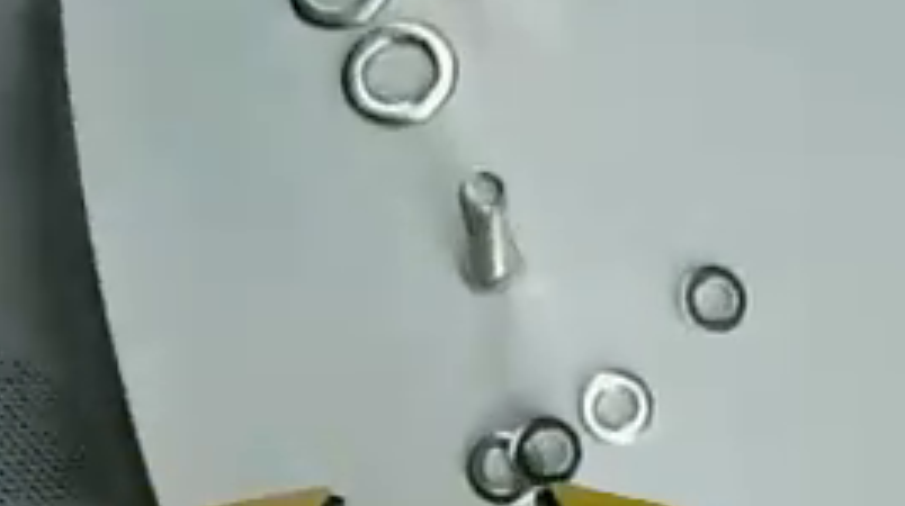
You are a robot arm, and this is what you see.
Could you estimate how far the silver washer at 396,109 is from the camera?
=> Around 21.2 cm
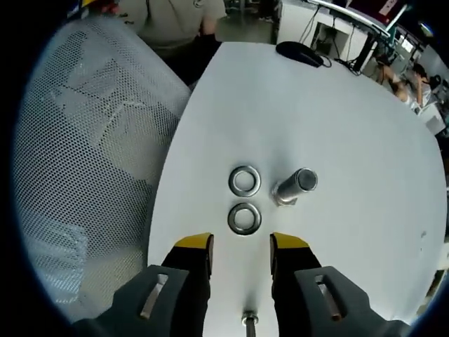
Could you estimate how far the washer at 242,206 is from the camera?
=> Around 15.6 cm
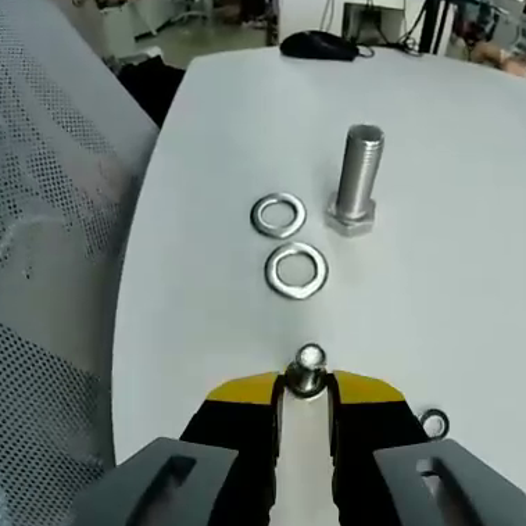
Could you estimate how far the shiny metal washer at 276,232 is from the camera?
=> Around 18.0 cm
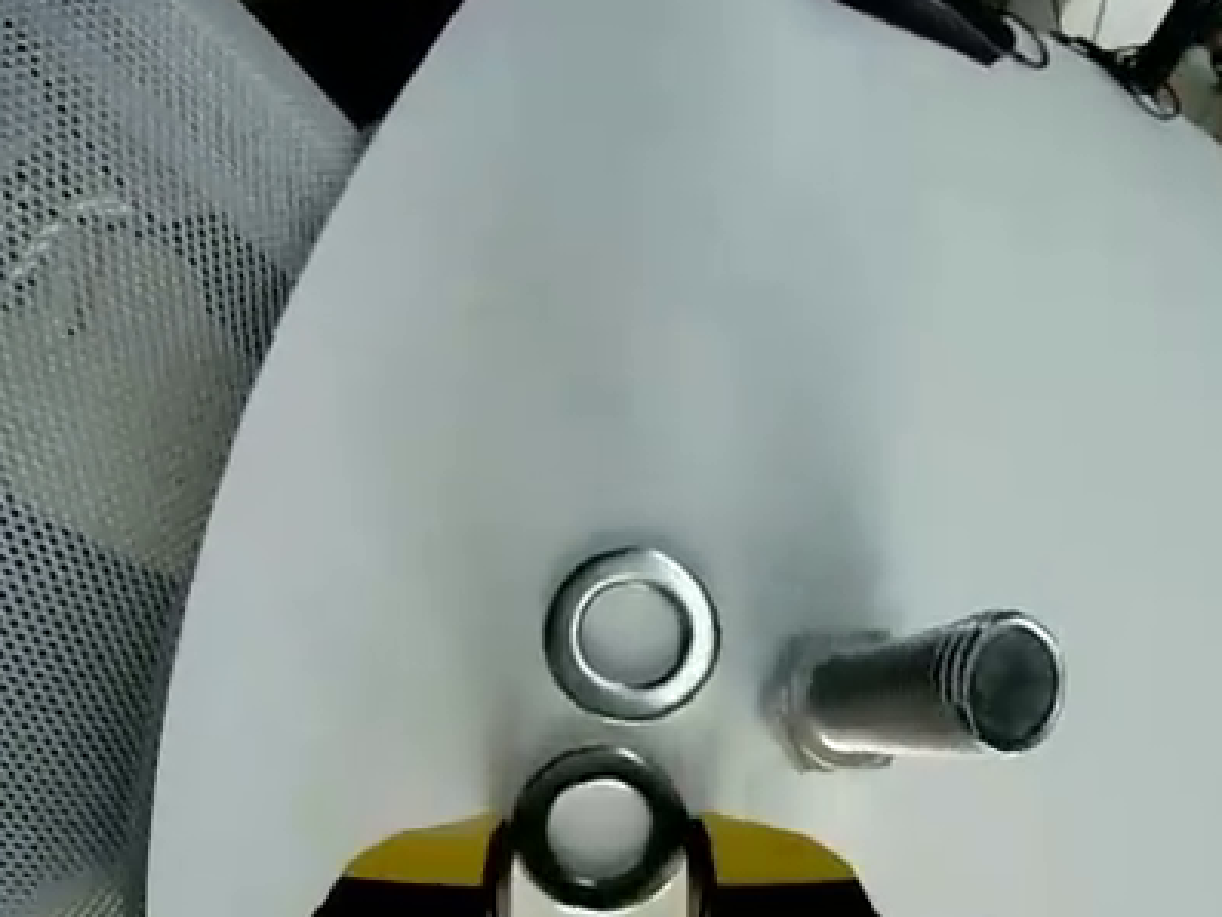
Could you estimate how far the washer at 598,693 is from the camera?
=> Around 13.1 cm
